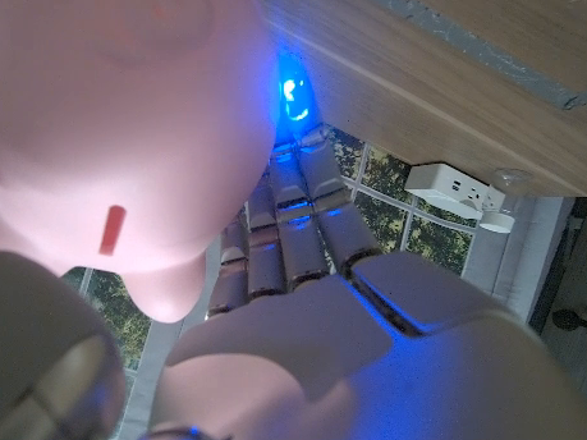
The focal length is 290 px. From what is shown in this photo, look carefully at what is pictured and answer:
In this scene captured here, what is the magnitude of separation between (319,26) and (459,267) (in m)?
0.496

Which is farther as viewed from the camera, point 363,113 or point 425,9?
point 363,113

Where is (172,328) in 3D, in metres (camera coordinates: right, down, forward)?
(-0.201, 0.163, 0.444)

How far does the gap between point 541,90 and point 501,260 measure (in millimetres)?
381

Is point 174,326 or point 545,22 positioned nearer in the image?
point 545,22

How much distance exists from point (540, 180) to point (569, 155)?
3.56 inches

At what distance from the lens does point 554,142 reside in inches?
14.23

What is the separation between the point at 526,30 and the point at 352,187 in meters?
0.311

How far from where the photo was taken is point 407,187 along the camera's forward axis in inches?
21.98

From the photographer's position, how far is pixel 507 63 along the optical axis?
274 mm

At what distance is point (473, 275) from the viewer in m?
0.598

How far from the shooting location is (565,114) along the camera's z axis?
0.313 metres

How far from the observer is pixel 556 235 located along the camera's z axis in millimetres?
584

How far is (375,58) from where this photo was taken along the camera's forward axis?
316 millimetres

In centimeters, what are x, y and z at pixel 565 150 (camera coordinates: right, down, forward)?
(29.8, -7.1, 37.0)

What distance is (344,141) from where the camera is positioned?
52.6 cm

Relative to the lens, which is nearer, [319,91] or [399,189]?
[319,91]

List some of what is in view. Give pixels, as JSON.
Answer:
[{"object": "piggy bank", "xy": [111, 131]}]
